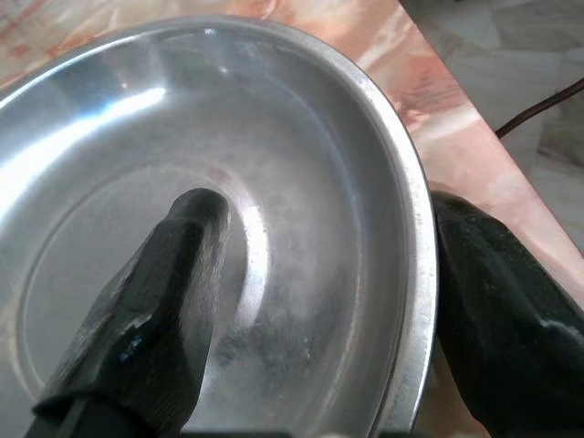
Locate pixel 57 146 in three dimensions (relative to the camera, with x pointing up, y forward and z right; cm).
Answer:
(3.2, 16.8, -10.5)

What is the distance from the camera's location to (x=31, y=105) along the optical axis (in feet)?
0.528

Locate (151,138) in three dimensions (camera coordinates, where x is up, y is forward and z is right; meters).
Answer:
(0.035, 0.165, -0.062)

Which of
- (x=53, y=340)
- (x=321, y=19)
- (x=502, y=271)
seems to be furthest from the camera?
(x=321, y=19)

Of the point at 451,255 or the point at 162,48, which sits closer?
the point at 451,255

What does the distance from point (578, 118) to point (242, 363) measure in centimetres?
111.1

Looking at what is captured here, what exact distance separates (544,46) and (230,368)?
4.379ft

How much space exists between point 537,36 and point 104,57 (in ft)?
4.363

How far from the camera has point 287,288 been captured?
0.379 feet

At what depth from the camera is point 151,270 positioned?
0.064 m

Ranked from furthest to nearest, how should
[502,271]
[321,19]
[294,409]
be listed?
1. [321,19]
2. [294,409]
3. [502,271]

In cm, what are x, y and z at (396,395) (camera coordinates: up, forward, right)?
(-3.1, 6.5, 1.9)

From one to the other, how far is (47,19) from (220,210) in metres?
0.322

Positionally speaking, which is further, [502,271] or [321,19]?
[321,19]

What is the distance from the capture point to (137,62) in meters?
0.160

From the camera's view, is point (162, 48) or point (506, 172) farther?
point (162, 48)

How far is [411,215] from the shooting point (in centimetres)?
8.1

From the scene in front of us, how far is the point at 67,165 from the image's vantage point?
0.168 metres

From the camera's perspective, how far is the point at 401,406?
0.208 ft

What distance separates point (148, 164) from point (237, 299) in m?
0.080

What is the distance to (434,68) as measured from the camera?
0.144m

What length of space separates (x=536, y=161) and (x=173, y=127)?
97.5 centimetres

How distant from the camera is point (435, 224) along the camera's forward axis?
80mm
